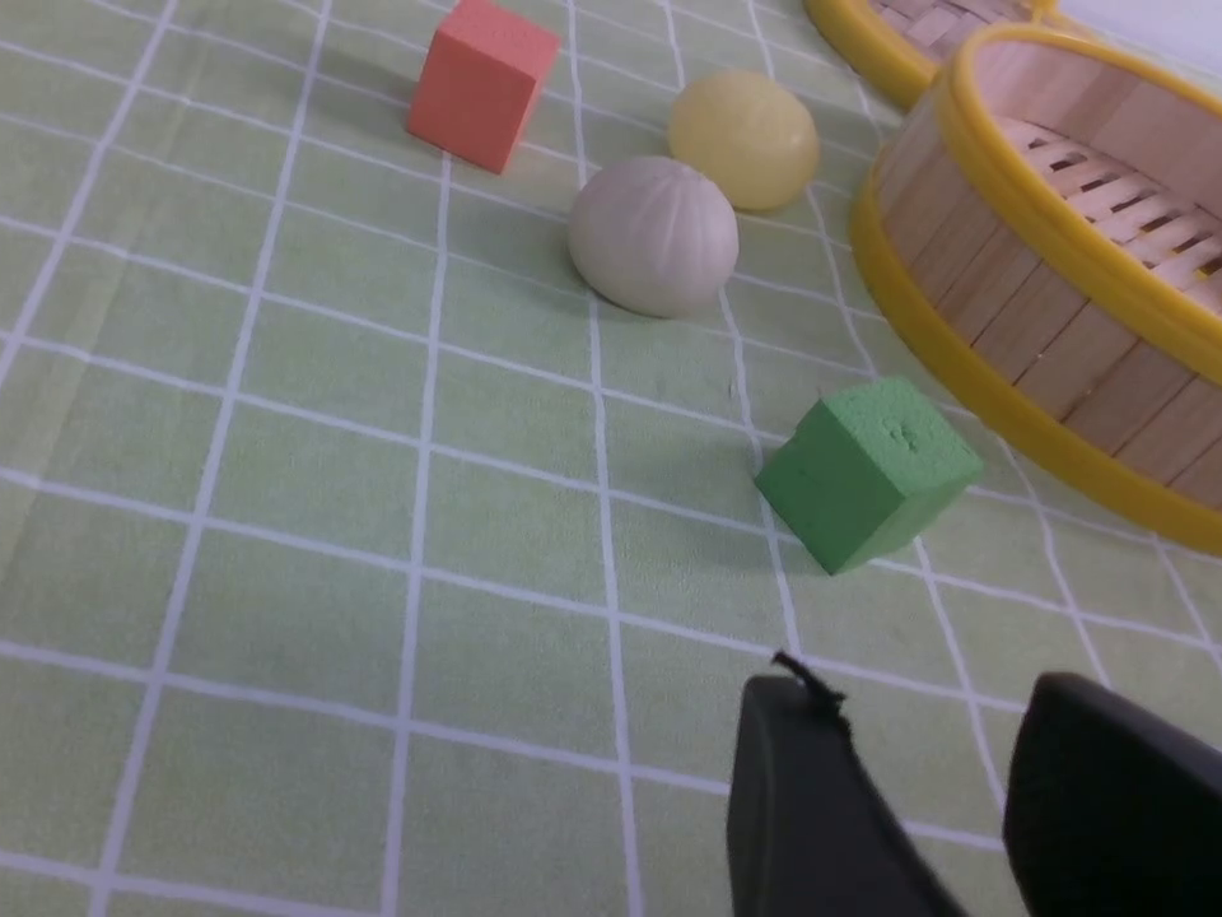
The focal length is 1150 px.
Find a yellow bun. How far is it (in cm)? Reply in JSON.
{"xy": [744, 138], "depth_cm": 38.7}
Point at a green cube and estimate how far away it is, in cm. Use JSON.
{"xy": [873, 466], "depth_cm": 27.9}
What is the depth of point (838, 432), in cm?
28.6
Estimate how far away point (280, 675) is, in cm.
22.4
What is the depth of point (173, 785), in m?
0.203
